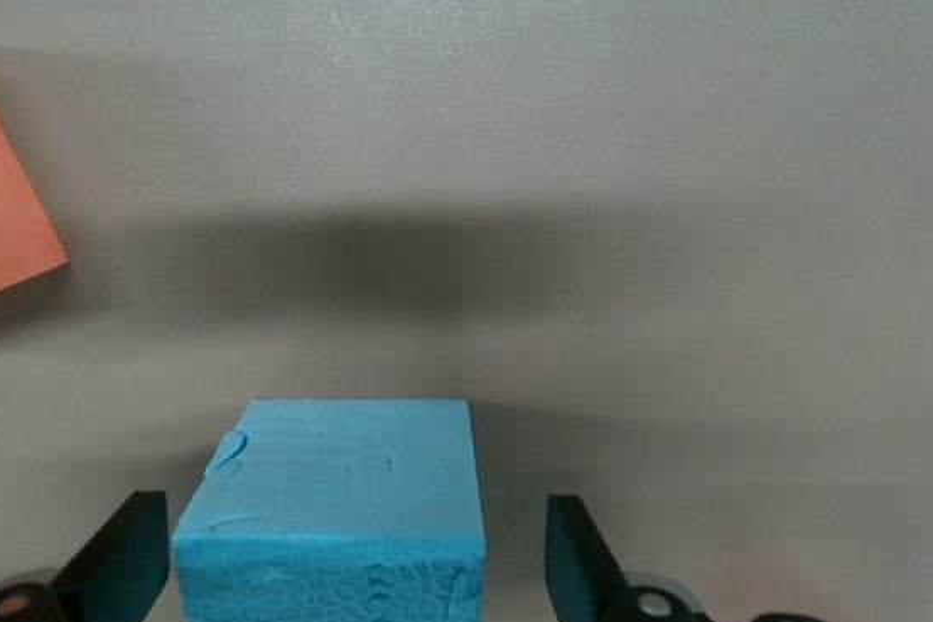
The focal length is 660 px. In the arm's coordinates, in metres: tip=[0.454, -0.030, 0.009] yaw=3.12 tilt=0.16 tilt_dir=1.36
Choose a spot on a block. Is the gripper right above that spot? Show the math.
Block: at (329, 535)
Spot straight below the gripper: (358, 510)
Gap right in the image ≈ -0.001 m
Gap up in the image ≈ 0.021 m (measured in the arm's xy plane; from this camera angle, the point appears below the landing spot)
Image right, in the arm's axes = (cos(yaw), sin(yaw)) = (cos(3.12), sin(3.12)) = (-1.000, 0.022)
Image up, in the arm's axes = (-sin(yaw), cos(yaw)) = (-0.022, -1.000)
Move = gap right * image right + gap up * image up = -0.001 * (-1.000, 0.022) + 0.021 * (-0.022, -1.000) = (0.001, -0.021) m
New position = tip + move = (0.454, -0.030) + (0.001, -0.021) = (0.455, -0.051) m
Distance to move = sqrt(0.001^2 + (-0.021)^2) = 0.021 m
Lined up (within 0.02 m)? 0.021 >= 0.02, so no
